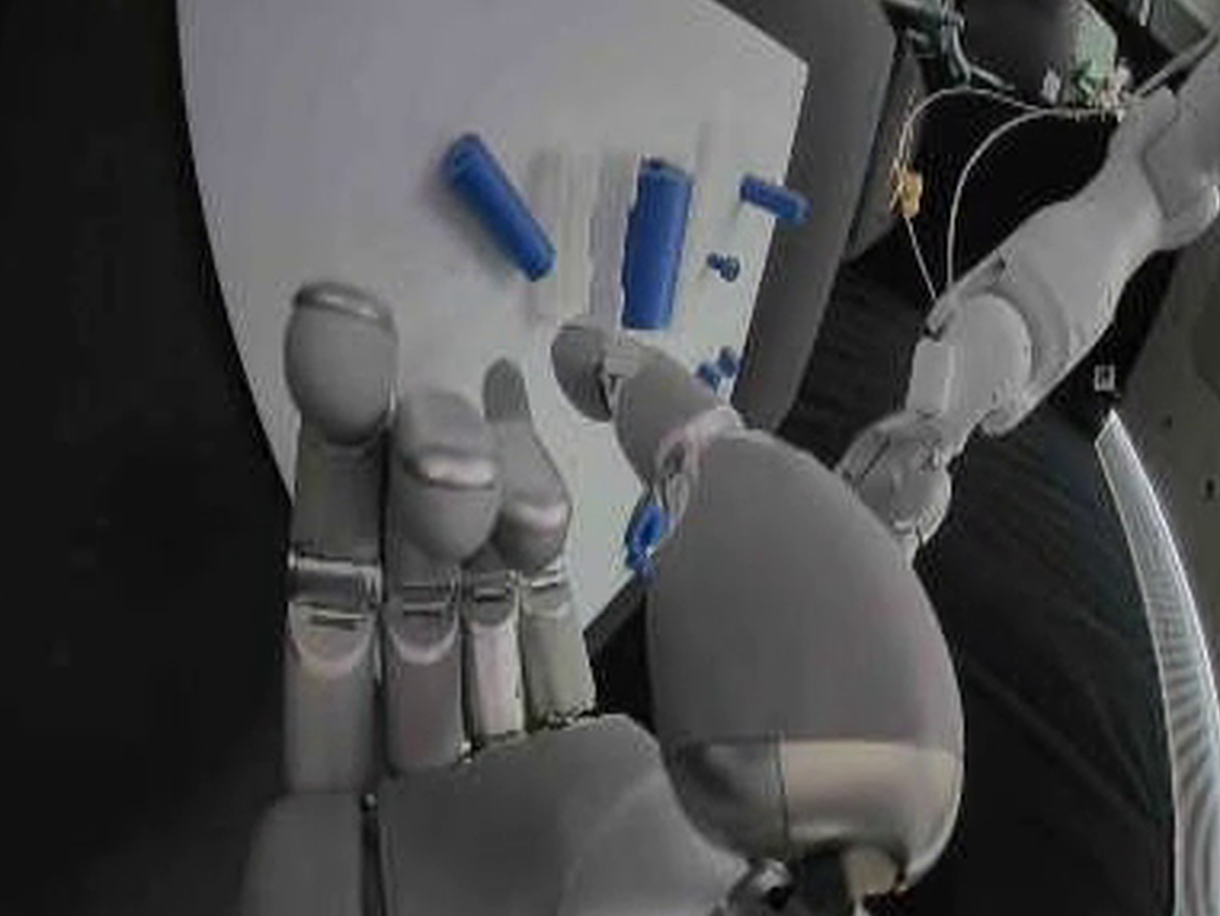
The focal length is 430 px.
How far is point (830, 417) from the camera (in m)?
1.440
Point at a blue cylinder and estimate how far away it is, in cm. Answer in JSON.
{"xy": [472, 168], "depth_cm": 11.8}
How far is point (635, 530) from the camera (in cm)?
36.7
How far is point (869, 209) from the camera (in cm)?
118.0
